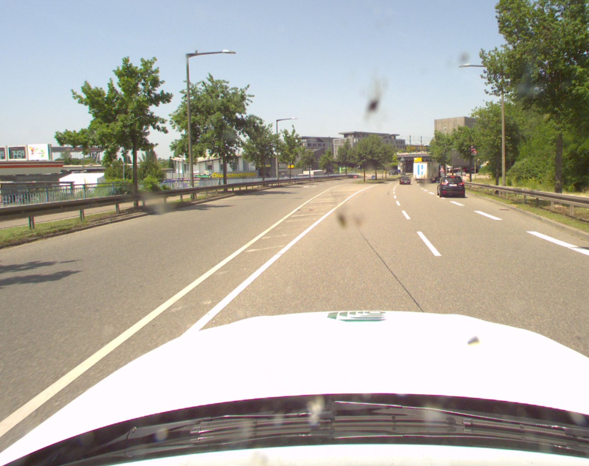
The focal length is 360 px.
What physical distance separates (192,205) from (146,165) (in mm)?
43880

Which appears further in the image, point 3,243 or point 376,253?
point 3,243

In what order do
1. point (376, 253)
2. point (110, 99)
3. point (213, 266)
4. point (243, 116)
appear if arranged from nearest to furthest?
point (213, 266), point (376, 253), point (110, 99), point (243, 116)

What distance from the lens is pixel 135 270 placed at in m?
6.63

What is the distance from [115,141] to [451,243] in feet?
43.8

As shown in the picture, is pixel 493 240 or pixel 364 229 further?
pixel 364 229

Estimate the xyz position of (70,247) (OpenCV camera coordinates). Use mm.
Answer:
(-4844, 229, 9017)

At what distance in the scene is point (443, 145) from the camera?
4634 centimetres

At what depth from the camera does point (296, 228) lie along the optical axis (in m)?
10.9

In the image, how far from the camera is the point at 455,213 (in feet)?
45.1

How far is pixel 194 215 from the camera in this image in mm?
15033

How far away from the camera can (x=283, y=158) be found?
5257cm

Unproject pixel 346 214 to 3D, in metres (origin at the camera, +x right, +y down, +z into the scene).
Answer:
(2.11, -0.71, 14.27)

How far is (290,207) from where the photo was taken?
18.1m

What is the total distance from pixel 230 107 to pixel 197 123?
2711 mm

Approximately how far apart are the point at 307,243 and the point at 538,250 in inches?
192

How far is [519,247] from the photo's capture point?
696 centimetres

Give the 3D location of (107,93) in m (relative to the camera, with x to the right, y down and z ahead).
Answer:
(-7.88, -5.96, 16.16)

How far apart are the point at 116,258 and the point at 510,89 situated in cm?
1461

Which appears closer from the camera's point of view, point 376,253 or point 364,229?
point 376,253

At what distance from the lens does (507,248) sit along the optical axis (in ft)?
22.9

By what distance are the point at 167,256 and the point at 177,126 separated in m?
25.8

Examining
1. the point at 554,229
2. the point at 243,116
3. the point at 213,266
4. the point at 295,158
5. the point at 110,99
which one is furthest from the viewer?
the point at 295,158
